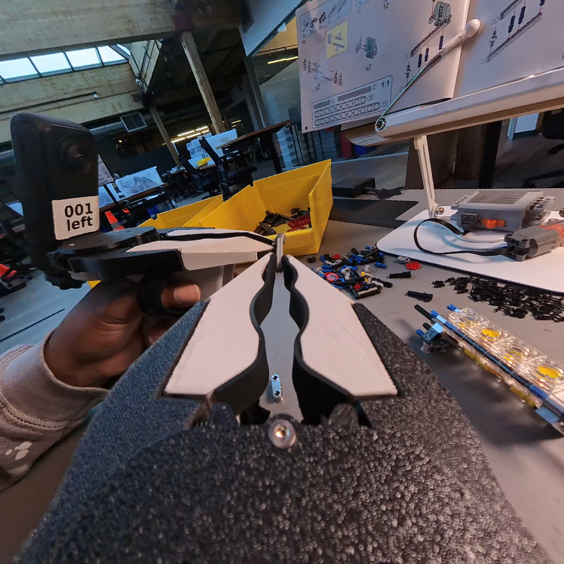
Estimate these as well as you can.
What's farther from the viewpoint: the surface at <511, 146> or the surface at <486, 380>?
the surface at <511, 146>
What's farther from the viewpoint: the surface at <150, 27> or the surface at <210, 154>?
the surface at <150, 27>
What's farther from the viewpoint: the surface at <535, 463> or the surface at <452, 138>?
the surface at <452, 138>
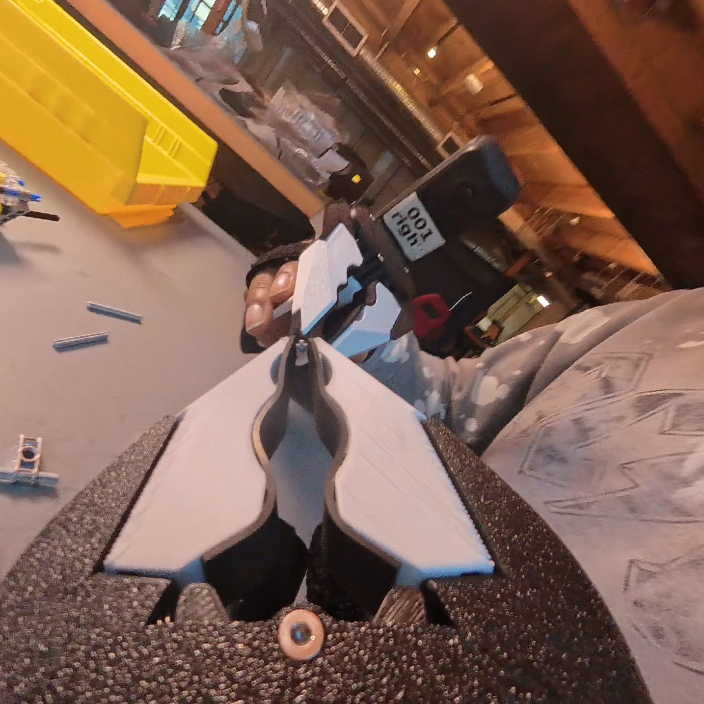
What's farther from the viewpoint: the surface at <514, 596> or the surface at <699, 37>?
the surface at <699, 37>
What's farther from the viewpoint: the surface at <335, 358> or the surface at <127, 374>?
the surface at <127, 374>
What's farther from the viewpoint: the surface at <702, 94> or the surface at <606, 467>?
the surface at <702, 94>
